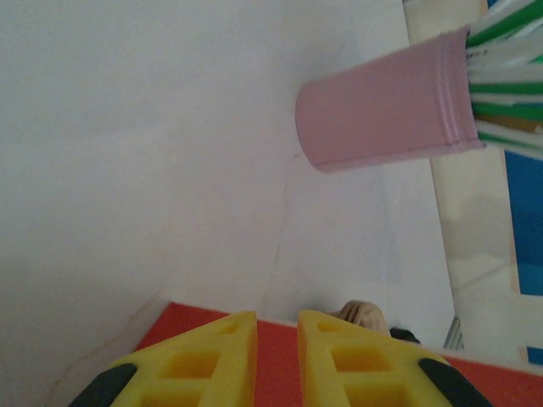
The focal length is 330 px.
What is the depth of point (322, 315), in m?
0.086
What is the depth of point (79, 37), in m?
0.191
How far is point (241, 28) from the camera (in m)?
0.292
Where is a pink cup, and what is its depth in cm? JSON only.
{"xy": [399, 106], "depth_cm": 27.8}
